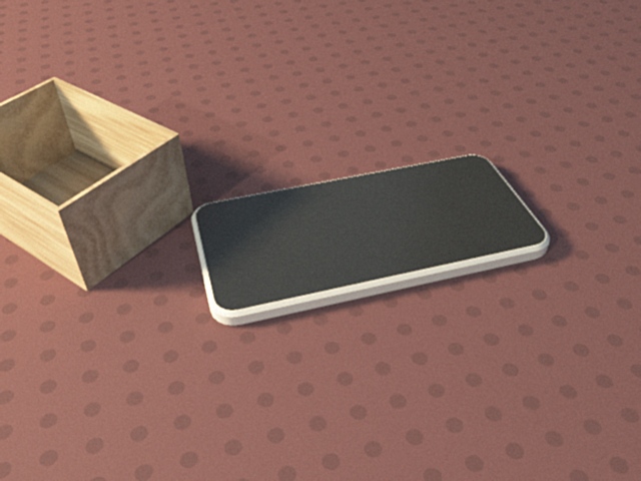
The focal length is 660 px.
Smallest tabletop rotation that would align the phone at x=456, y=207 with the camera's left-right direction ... 16 deg
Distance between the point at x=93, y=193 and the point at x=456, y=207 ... 15.8cm
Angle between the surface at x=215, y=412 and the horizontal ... 0 deg
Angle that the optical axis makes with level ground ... 43 deg
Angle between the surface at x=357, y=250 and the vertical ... 90 deg
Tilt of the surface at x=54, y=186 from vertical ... 90 deg
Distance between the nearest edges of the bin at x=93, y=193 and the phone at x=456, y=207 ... 0.6cm
